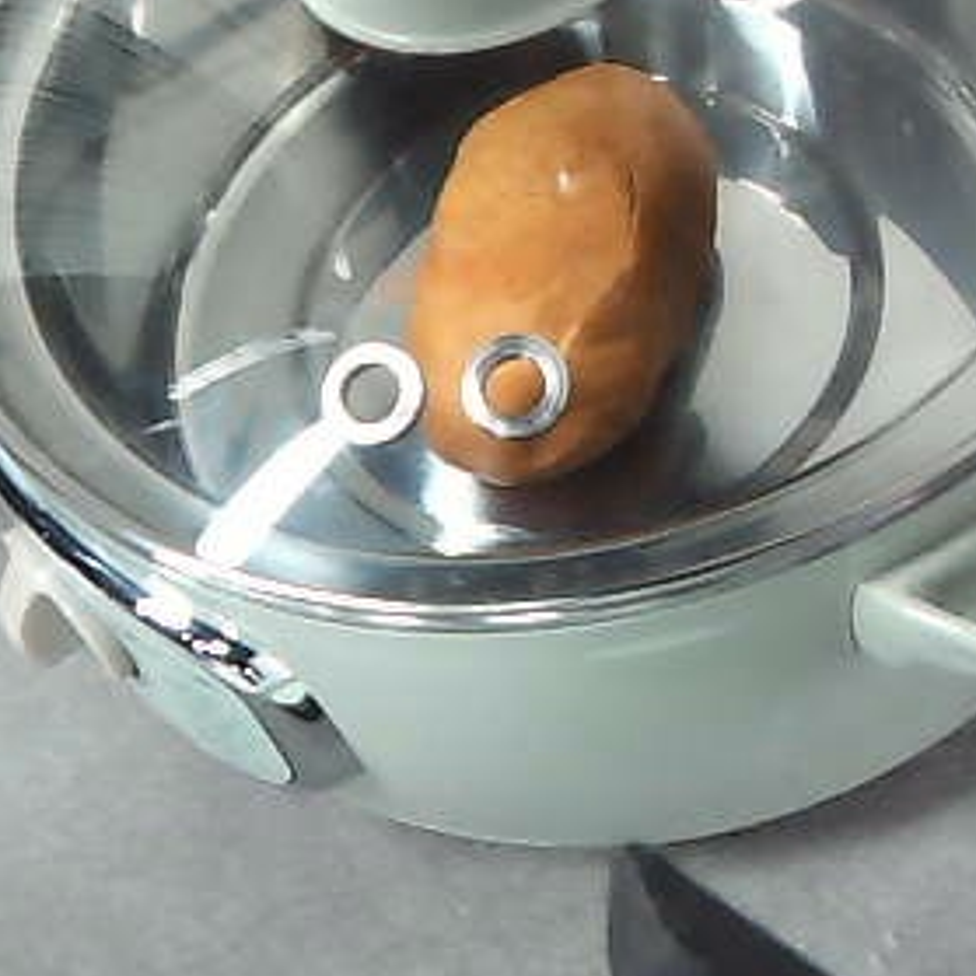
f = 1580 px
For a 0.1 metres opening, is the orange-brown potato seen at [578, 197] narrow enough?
yep
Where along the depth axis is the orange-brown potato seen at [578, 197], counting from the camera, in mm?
roughly 308 millimetres
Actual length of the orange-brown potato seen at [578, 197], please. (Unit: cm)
roughly 9.1 centimetres
